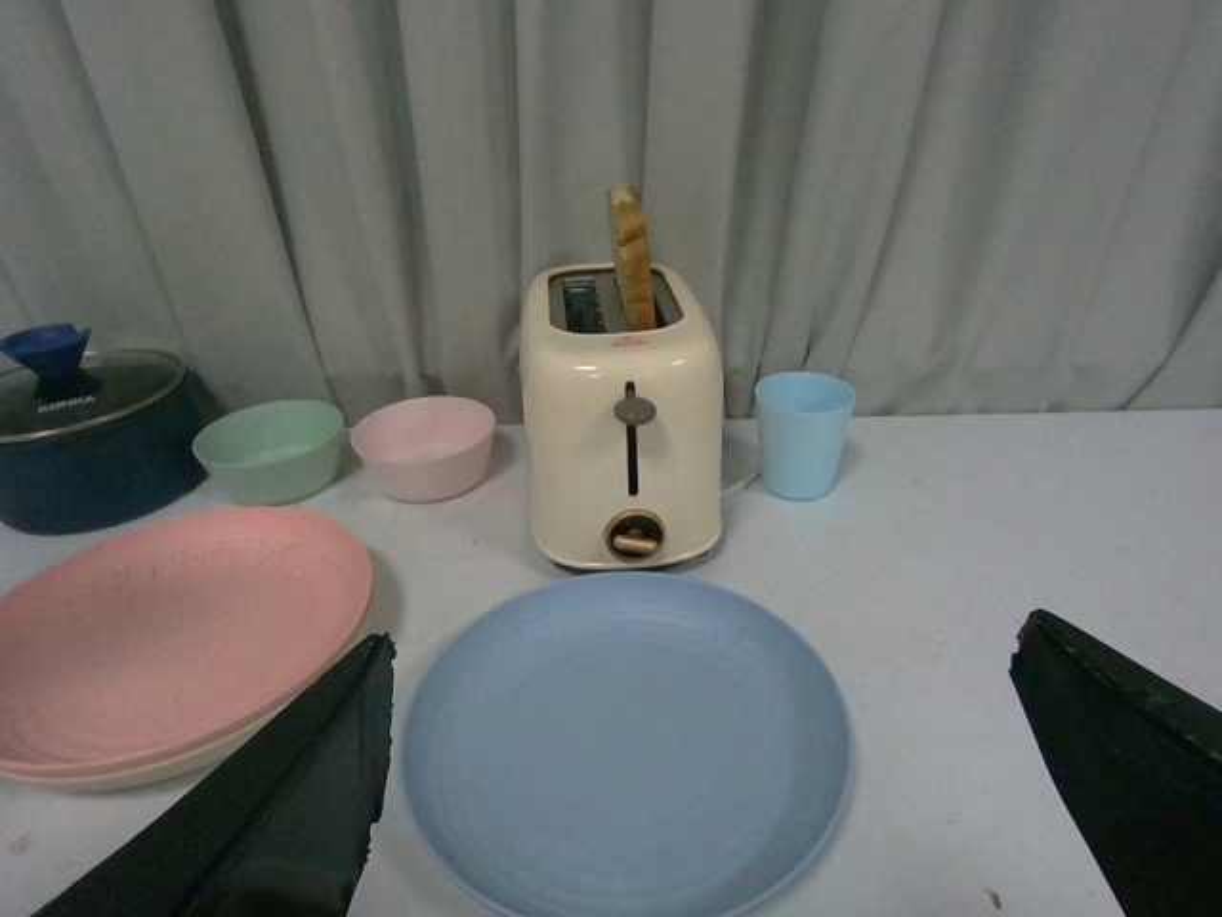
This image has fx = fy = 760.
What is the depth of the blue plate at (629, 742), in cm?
37.2
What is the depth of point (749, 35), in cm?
51.9
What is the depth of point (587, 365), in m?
0.450
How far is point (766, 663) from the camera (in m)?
0.430
